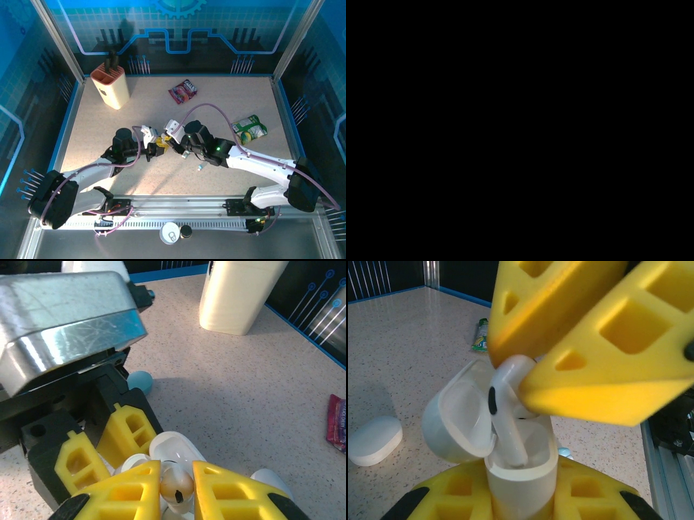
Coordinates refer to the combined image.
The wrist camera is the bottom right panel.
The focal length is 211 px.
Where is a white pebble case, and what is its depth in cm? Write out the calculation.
Position in the image: (372, 439)
Edge pixels: (362, 426), (387, 455)
Span in pixels = √((387 − 362)² + (455 − 426)²) = 38 px
Physical span ≈ 4.4 cm
Depth = focal length × physical span / span in pixels = 211 × 4.4 / 38 = 24.4 cm
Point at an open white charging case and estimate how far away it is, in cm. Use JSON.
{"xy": [522, 474], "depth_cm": 5.2}
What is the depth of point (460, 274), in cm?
73.1
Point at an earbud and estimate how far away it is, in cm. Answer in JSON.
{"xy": [508, 418], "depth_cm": 5.6}
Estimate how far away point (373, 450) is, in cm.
21.8
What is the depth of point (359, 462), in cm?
21.8
